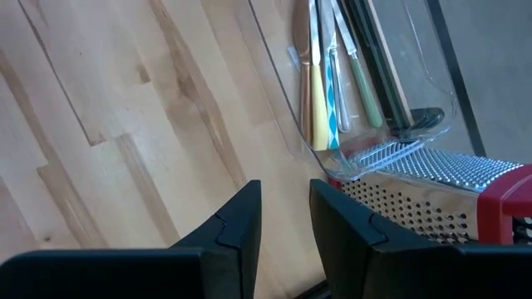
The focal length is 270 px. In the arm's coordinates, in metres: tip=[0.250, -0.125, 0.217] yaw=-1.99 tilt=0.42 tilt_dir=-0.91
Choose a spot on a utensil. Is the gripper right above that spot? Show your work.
Utensil: at (364, 88)
Where the gripper would land: (234, 165)
Error right in the image ~ 0.173 m
Error up in the image ~ 0.102 m
Image right, in the arm's axes = (cos(yaw), sin(yaw)) = (cos(-1.99), sin(-1.99)) = (-0.407, -0.913)
Image up, in the arm's axes = (-sin(yaw), cos(yaw)) = (0.913, -0.407)
Move = error right * image right + error up * image up = 0.173 * (-0.407, -0.913) + 0.102 * (0.913, -0.407) = (0.023, -0.199) m
New position = tip + move = (0.250, -0.125) + (0.023, -0.199) = (0.273, -0.324) m
Length of the move = sqrt(0.023**2 + (-0.199)**2) = 0.200 m
Lined up (within 0.02 m)? 0.200 >= 0.02, so no
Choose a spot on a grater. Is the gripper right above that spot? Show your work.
Grater: at (450, 194)
Where the gripper would land: (234, 165)
Error right in the image ~ 0.147 m
Error up in the image ~ -0.015 m
Image right, in the arm's axes = (cos(yaw), sin(yaw)) = (cos(-1.99), sin(-1.99)) = (-0.407, -0.913)
Image up, in the arm's axes = (-sin(yaw), cos(yaw)) = (0.913, -0.407)
Move = error right * image right + error up * image up = 0.147 * (-0.407, -0.913) + (-0.015) * (0.913, -0.407) = (-0.074, -0.128) m
New position = tip + move = (0.250, -0.125) + (-0.074, -0.128) = (0.176, -0.253) m
Length of the move = sqrt((-0.074)**2 + (-0.128)**2) = 0.148 m
Lined up (within 0.02 m)? 0.148 >= 0.02, so no
